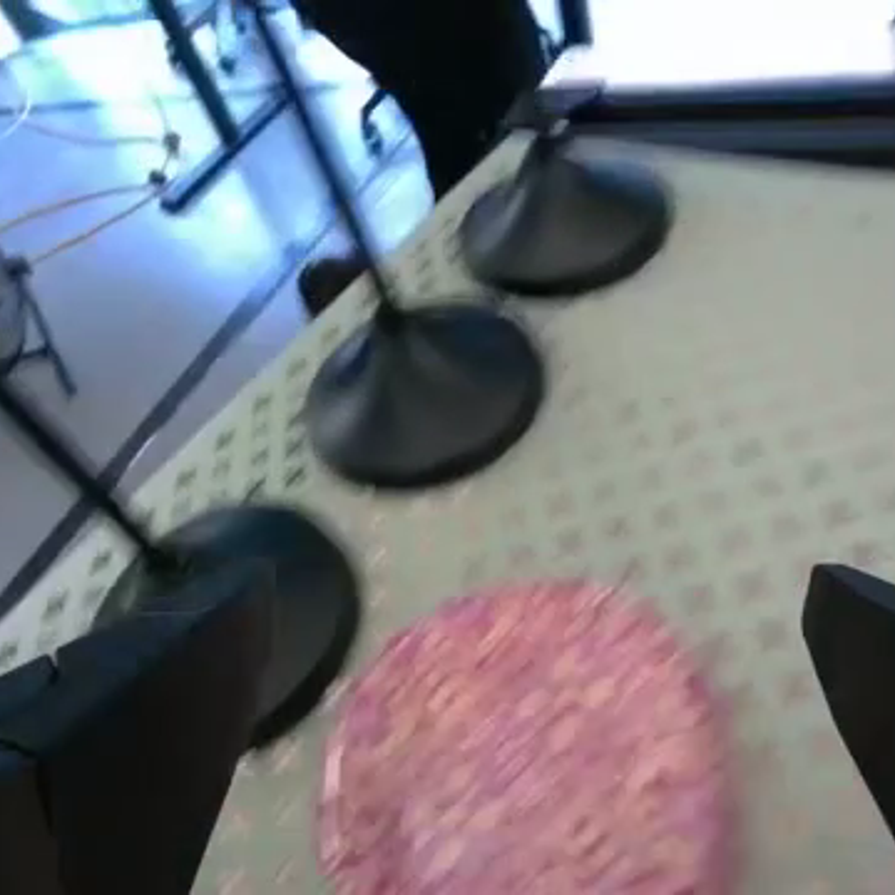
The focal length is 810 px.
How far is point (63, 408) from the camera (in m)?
2.05
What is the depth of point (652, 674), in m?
0.12
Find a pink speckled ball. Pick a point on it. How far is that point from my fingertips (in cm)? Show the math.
Where the fingertips would meet: at (537, 596), depth: about 11.0 cm
Pink speckled ball: at (528, 722), depth: about 11.5 cm
Forward = object depth - fingertip depth = 11.5 - 11.0 = 0.5 cm
Right of the fingertips: about -0.1 cm
Down from the fingertips: about 1.9 cm
Distance = sqrt(forward^2 + right^2 + down^2) = sqrt(0.5^2 + (-0.1)^2 + 1.9^2) = 2.0 cm
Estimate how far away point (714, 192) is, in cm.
25.5
